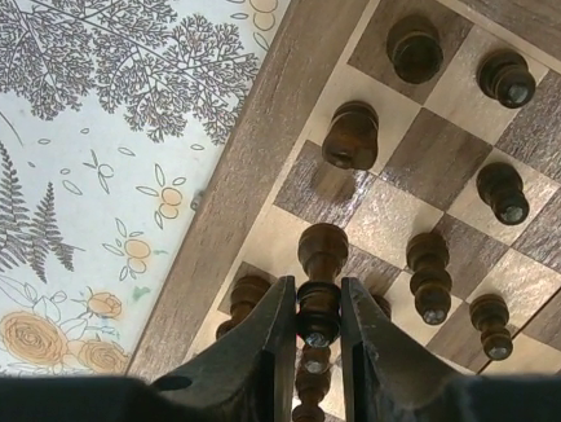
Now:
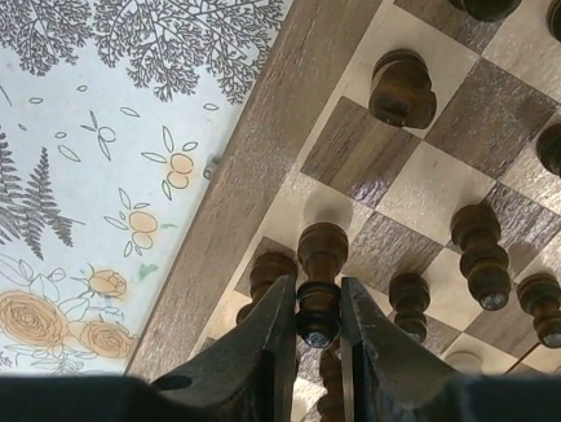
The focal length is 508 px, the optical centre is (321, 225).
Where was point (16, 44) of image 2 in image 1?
[28, 94]
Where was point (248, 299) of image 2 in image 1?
[228, 317]
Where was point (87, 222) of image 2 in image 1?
[87, 248]
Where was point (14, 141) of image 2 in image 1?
[24, 177]
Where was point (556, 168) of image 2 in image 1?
[489, 202]
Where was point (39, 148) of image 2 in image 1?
[46, 182]
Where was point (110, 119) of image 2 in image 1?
[109, 158]
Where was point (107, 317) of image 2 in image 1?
[104, 336]
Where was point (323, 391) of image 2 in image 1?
[297, 402]
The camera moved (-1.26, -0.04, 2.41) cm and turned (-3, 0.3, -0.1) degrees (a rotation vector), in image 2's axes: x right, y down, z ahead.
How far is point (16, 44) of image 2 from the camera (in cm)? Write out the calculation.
Match in image 1: (28, 94)
Lens distortion: small
Without the rotation = (28, 94) rotated by (3, -0.3, 0.1) degrees = (20, 64)
Parallax in y = 64 - 44 = 20 px
Pixels from centre = 64 - 225 = -161 px
Depth = (focal length × move down - pixels from centre × move ahead) / parallax = (508 × (-0.04) - (-161) × 2.41) / 20 = (-20.32 - (-388.01)) / 20 = 367.69 / 20 = 18.4 cm
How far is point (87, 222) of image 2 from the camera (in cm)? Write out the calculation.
Match in image 1: (87, 248)
Lens distortion: small
Without the rotation = (87, 248) rotated by (3, -0.3, 0.1) degrees = (84, 221)
Parallax in x = 84 - 87 = -3 px, too small to triangulate
Depth by eye ≈ 22.6 cm
